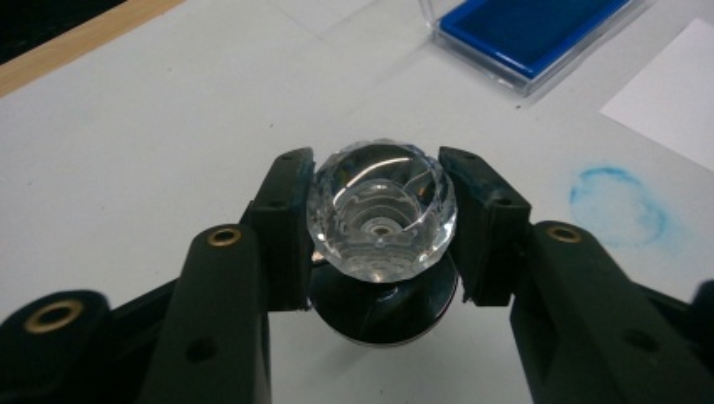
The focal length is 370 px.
How far apart are the surface at (354, 189) and the crystal-topped stamp near (381, 221) in real space, point to point, in cm?
=> 1.1 cm or so.
How far apart are the surface at (105, 189) and the surface at (216, 159) in real space, point to point, in cm?
=> 7.9 cm or so.
How far apart are the surface at (415, 172) and the surface at (654, 196) in real space, point to point, in cm?
=> 17.6 cm or so.
